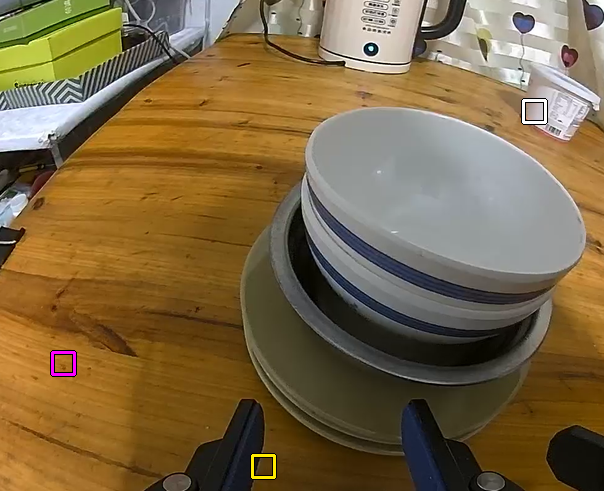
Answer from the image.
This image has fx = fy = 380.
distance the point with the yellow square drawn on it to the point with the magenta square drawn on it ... 12.4 cm
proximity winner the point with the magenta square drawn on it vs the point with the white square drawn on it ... the point with the magenta square drawn on it
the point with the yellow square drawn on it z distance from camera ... 14.6 cm
